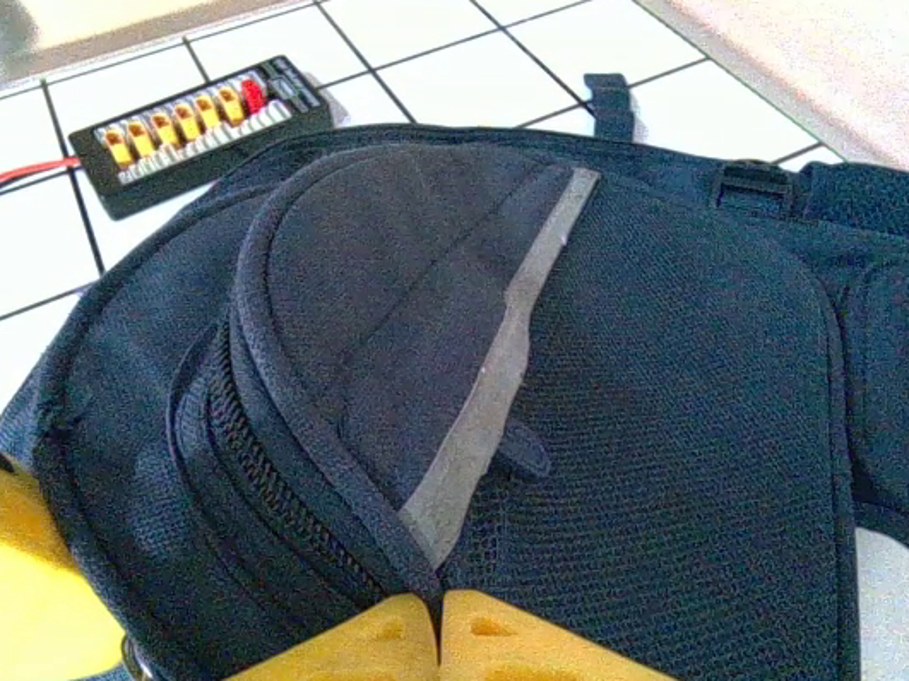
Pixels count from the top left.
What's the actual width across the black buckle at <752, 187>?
Around 2.4 centimeters across.
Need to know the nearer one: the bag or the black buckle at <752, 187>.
The bag is nearer.
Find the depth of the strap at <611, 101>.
It's roughly 41.4 centimeters from the lens.
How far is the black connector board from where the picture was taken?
38.3 centimeters from the camera.
